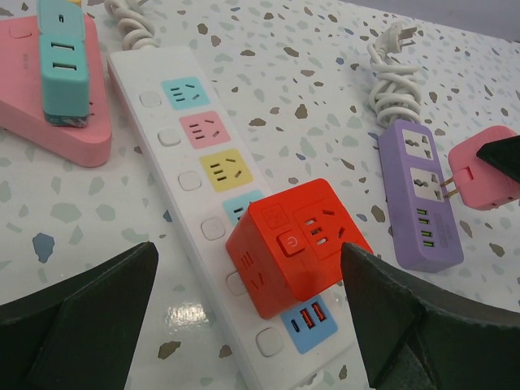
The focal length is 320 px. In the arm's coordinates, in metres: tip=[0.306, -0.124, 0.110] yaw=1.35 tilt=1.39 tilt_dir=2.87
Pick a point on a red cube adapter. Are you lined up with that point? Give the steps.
Red cube adapter: pixel (284, 244)
Spot straight below the gripper: (222, 289)
Gap right in the picture ≈ 0.022 m
Gap up in the picture ≈ 0.009 m
Picture right, in the arm's axes = (cos(yaw), sin(yaw)) = (cos(1.35), sin(1.35)) = (0.219, 0.976)
Picture up, in the arm's axes = (-sin(yaw), cos(yaw)) = (-0.976, 0.219)
Move = gap right * picture right + gap up * picture up = 0.022 * (0.219, 0.976) + 0.009 * (-0.976, 0.219) = (-0.004, 0.023) m
New position = tip + move = (0.306, -0.124) + (-0.004, 0.023) = (0.302, -0.101) m
Distance to move = sqrt((-0.004)^2 + 0.023^2) = 0.023 m
Lined up (within 0.02 m)? 0.023 >= 0.02, so no
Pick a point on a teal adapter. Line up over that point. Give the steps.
Teal adapter: pixel (63, 68)
Spot straight below the gripper: (222, 289)
Gap right in the picture ≈ -0.116 m
Gap up in the picture ≈ 0.114 m
Picture right, in the arm's axes = (cos(yaw), sin(yaw)) = (cos(1.35), sin(1.35)) = (0.219, 0.976)
Picture up, in the arm's axes = (-sin(yaw), cos(yaw)) = (-0.976, 0.219)
Move = gap right * picture right + gap up * picture up = -0.116 * (0.219, 0.976) + 0.114 * (-0.976, 0.219) = (-0.137, -0.088) m
New position = tip + move = (0.306, -0.124) + (-0.137, -0.088) = (0.169, -0.212) m
Distance to move = sqrt((-0.137)^2 + (-0.088)^2) = 0.163 m
Lined up before the move (within 0.02 m)? 0.163 >= 0.02, so no
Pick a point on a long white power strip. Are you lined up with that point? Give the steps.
Long white power strip: pixel (199, 158)
Spot straight below the gripper: (222, 289)
Gap right in the picture ≈ -0.025 m
Gap up in the picture ≈ 0.099 m
Picture right, in the arm's axes = (cos(yaw), sin(yaw)) = (cos(1.35), sin(1.35)) = (0.219, 0.976)
Picture up, in the arm's axes = (-sin(yaw), cos(yaw)) = (-0.976, 0.219)
Move = gap right * picture right + gap up * picture up = -0.025 * (0.219, 0.976) + 0.099 * (-0.976, 0.219) = (-0.102, -0.003) m
New position = tip + move = (0.306, -0.124) + (-0.102, -0.003) = (0.204, -0.127) m
Distance to move = sqrt((-0.102)^2 + (-0.003)^2) = 0.102 m
Lined up (within 0.02 m)? 0.102 >= 0.02, so no
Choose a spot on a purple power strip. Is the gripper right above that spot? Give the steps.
Purple power strip: pixel (426, 243)
Spot straight below the gripper: (222, 289)
Gap right in the picture ≈ 0.178 m
Gap up in the picture ≈ 0.053 m
Picture right, in the arm's axes = (cos(yaw), sin(yaw)) = (cos(1.35), sin(1.35)) = (0.219, 0.976)
Picture up, in the arm's axes = (-sin(yaw), cos(yaw)) = (-0.976, 0.219)
Move = gap right * picture right + gap up * picture up = 0.178 * (0.219, 0.976) + 0.053 * (-0.976, 0.219) = (-0.013, 0.185) m
New position = tip + move = (0.306, -0.124) + (-0.013, 0.185) = (0.293, 0.061) m
Distance to move = sqrt((-0.013)^2 + 0.185^2) = 0.185 m
Lined up (within 0.02 m)? 0.185 >= 0.02, so no
